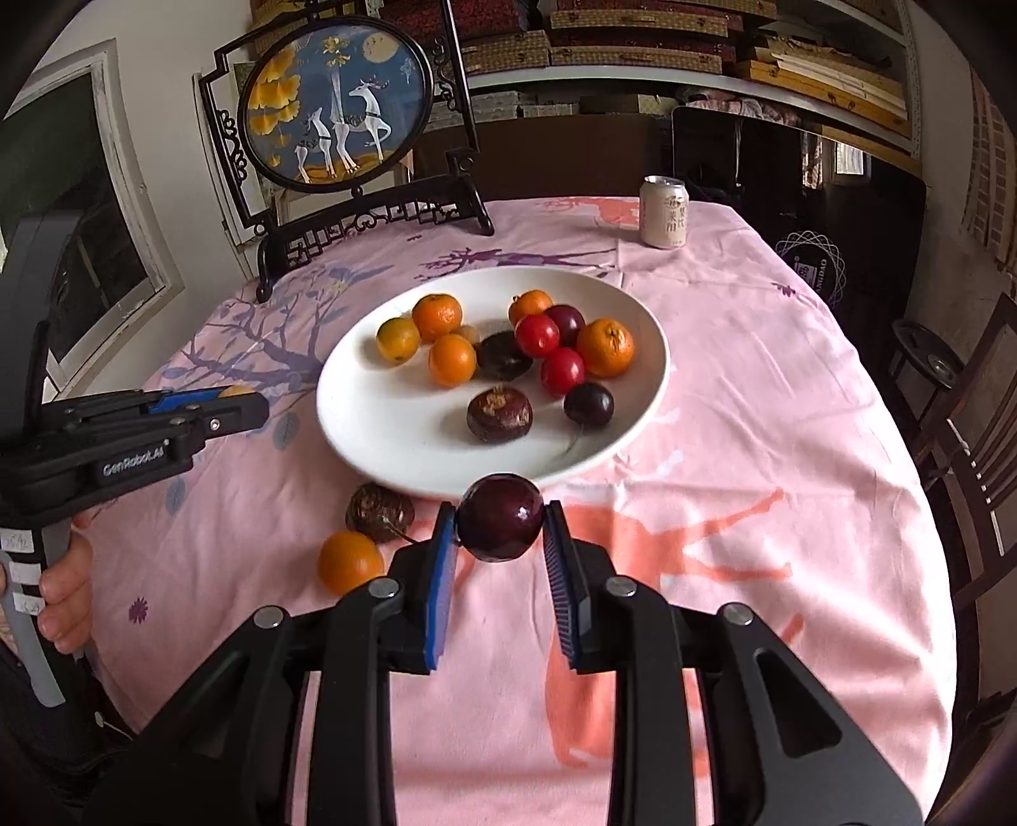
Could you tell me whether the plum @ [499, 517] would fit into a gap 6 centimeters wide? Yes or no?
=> Yes.
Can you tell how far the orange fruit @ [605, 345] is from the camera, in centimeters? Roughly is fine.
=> 25 centimeters.
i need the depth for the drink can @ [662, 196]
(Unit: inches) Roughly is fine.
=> 16 inches.
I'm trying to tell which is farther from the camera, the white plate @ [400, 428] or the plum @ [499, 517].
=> The white plate.
